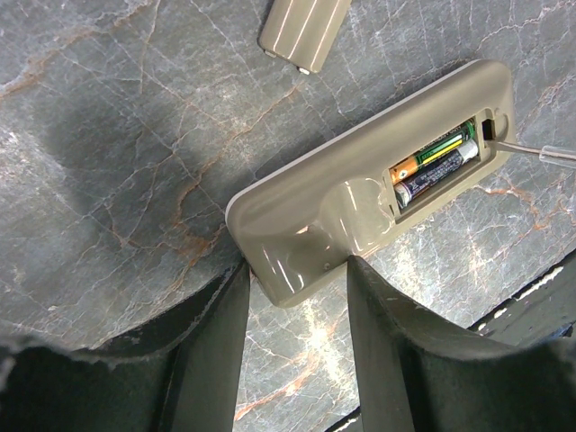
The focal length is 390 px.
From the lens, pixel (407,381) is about 62 millimetres away.
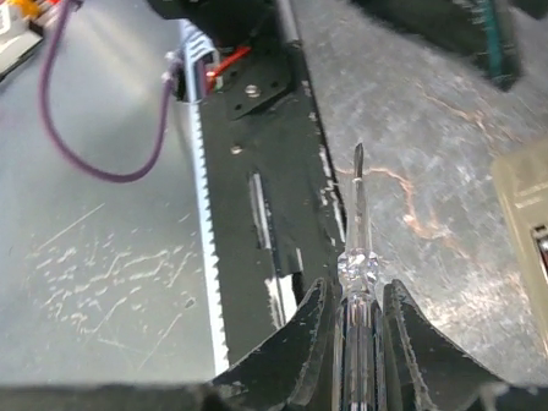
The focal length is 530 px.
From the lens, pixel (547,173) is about 272 millimetres away.
